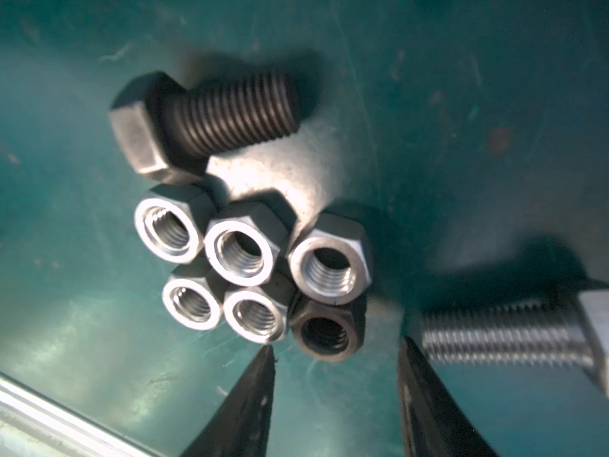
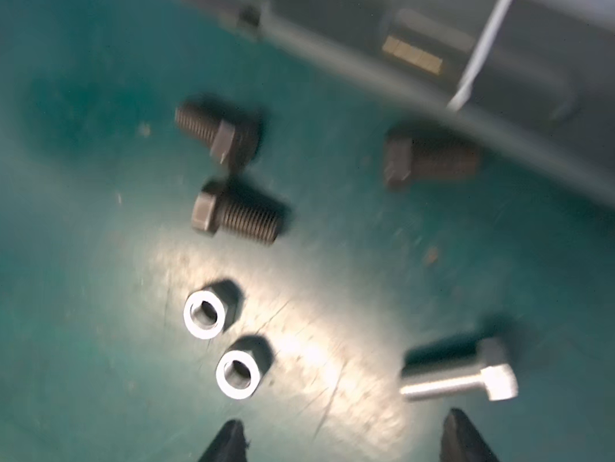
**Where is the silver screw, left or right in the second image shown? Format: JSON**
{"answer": "right"}

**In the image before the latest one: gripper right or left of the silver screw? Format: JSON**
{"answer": "left"}

